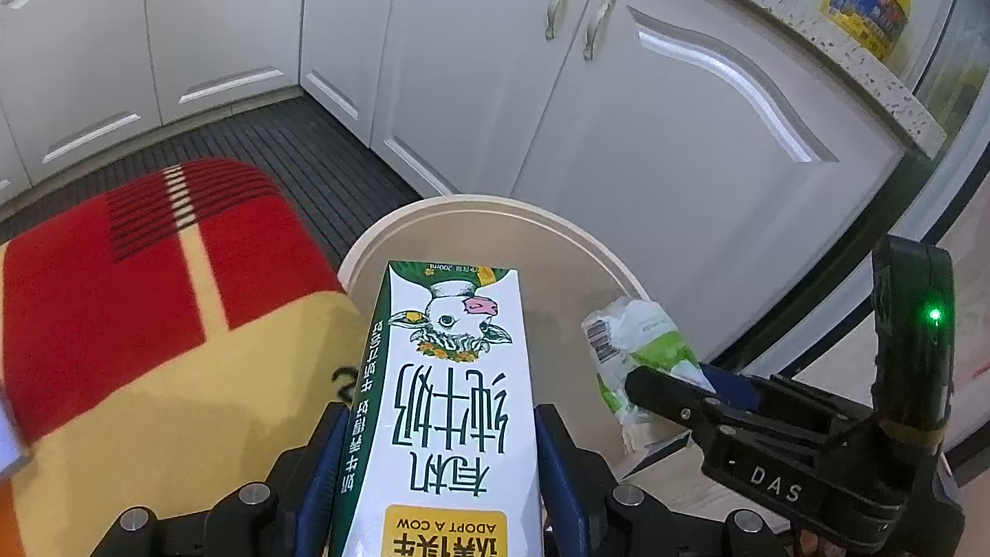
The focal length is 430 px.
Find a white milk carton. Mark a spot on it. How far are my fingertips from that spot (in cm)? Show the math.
Where the fingertips would meet: at (440, 425), depth ≈ 13.1 cm
White milk carton: at (447, 435), depth ≈ 9.8 cm
Forward = object depth − fingertip depth = 9.8 − 13.1 = -3.3 cm
Right of the fingertips ≈ 0.2 cm
Down from the fingertips ≈ -0.6 cm
Distance = √(forward² + right² + down²) = √((-3.3)² + 0.2² + (-0.6)²) = 3.4 cm
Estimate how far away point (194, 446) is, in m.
0.14
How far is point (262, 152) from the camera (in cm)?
103.4
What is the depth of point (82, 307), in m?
0.16
